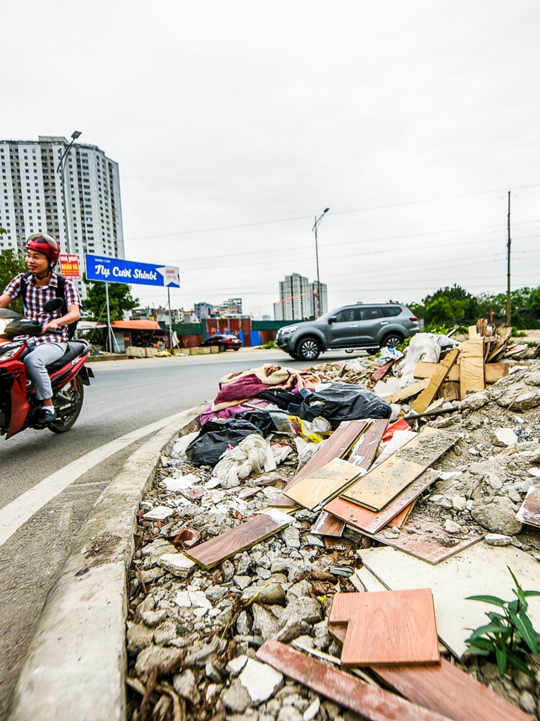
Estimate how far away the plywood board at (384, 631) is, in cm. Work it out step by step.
Edge pixels: (330, 625), (436, 625)
Real span ≈ 33.0 cm
Apparent span = 436 - 330 = 106 px
Focal length ≈ 430 px
Distance from the camera = focal length × real span / apparent span = 430 × 33.0 / 106 = 133.9 cm
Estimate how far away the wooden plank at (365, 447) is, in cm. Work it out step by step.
Edge pixels: (381, 419), (357, 466)
Real span ≈ 35.8 cm
Apparent span = √((381 - 357)² + (466 - 419)²) = 53 px
Distance from the camera = focal length × real span / apparent span = 430 × 35.8 / 53 = 290.5 cm
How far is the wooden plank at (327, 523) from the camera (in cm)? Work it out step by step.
Edge pixels: (315, 522), (342, 531)
Real span ≈ 13.8 cm
Apparent span = √((342 - 315)² + (531 - 522)²) = 28 px
Distance from the camera = focal length × real span / apparent span = 430 × 13.8 / 28 = 211.9 cm
